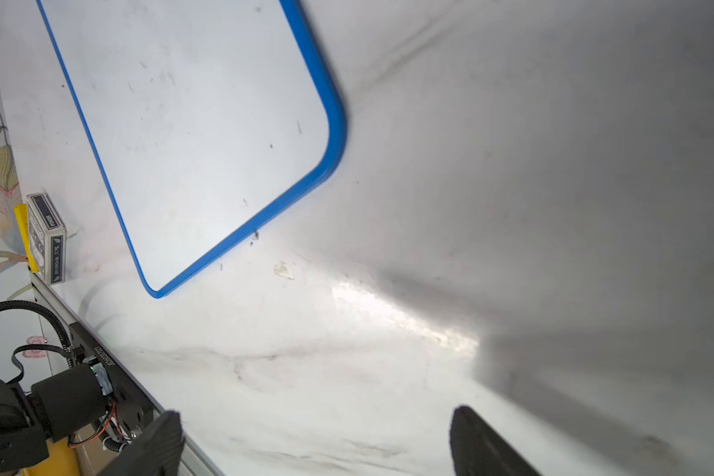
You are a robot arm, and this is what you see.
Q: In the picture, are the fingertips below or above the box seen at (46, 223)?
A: below
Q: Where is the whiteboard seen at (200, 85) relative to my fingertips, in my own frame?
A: 61 millimeters left; 94 millimeters up; 120 millimeters forward
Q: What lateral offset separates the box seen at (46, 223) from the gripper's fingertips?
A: 310 millimeters left
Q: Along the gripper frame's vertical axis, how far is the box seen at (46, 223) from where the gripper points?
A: 31 millimeters down
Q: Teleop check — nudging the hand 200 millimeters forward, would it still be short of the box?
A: yes
